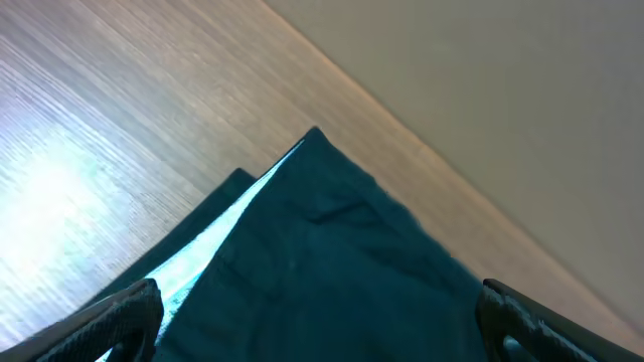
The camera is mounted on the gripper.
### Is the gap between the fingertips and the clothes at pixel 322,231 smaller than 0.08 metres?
Nope

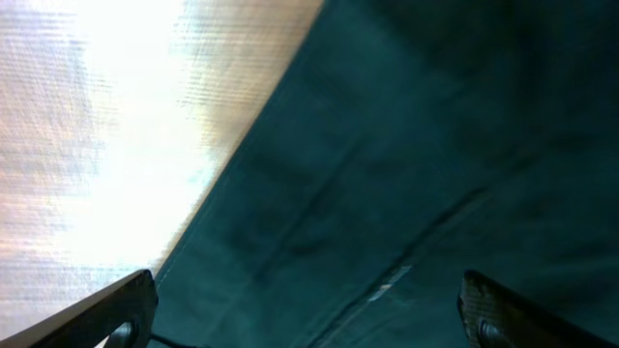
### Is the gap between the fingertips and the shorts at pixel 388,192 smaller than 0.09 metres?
Yep

